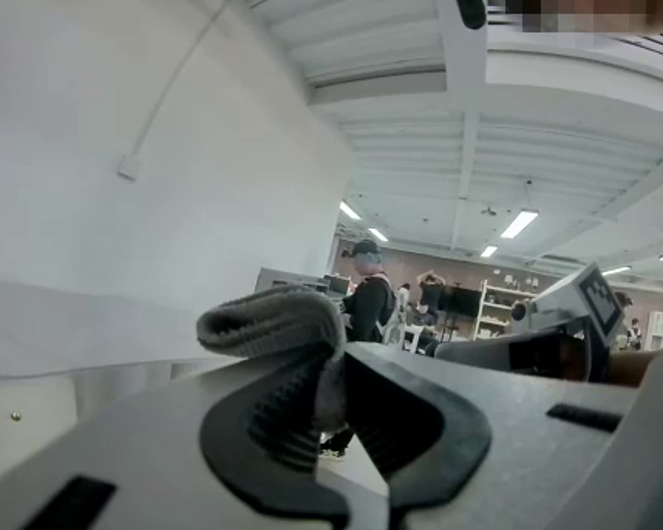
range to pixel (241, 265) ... 146.6 centimeters.
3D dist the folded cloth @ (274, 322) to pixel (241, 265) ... 146.5 centimeters.
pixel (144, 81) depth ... 65.8 centimeters.
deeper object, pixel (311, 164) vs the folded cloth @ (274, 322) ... Pixel (311, 164).
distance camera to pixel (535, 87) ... 77.5 centimeters.
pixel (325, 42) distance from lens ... 112.0 centimeters.
